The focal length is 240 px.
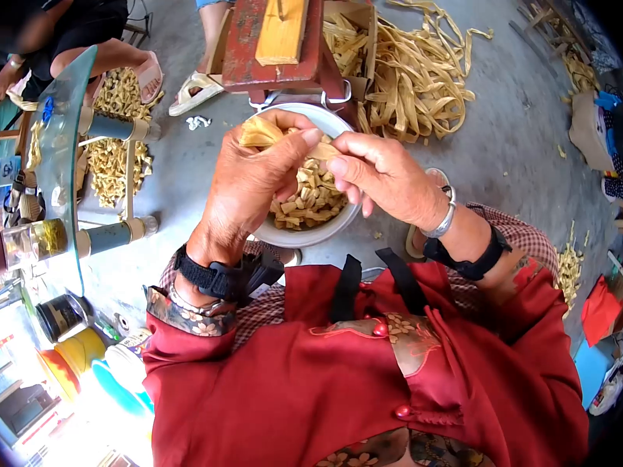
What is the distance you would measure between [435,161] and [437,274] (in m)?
0.416

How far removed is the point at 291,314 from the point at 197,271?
0.189 meters

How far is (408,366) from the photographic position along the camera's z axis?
6.24 inches

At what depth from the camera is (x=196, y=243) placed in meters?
0.185

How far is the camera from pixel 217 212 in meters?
0.176

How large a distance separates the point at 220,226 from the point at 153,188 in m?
0.727

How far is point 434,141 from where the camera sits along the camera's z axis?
593mm

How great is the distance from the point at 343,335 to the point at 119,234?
2.262 ft

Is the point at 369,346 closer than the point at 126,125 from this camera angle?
Yes

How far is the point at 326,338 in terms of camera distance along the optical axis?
7.93 inches

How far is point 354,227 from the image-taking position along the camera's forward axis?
25.57 inches

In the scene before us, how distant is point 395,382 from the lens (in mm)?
169

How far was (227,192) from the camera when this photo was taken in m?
0.170

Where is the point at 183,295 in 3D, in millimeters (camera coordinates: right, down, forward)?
(-121, 59, 198)

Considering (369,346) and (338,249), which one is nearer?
(369,346)

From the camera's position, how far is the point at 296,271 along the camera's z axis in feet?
1.328

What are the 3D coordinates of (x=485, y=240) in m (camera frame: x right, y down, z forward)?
(0.171, 0.007, 0.190)

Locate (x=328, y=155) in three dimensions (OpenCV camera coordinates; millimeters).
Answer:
(15, -67, 200)

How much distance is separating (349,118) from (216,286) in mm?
407

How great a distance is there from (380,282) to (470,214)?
181mm
